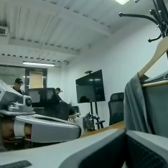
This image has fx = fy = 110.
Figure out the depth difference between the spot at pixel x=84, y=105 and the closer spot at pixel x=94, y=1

1.85 meters more distance.

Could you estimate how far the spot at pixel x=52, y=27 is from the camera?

Estimated at 2.62 meters.

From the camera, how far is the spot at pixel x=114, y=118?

2.03 meters or so.

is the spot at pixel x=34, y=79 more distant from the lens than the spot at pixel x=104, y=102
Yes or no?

Yes

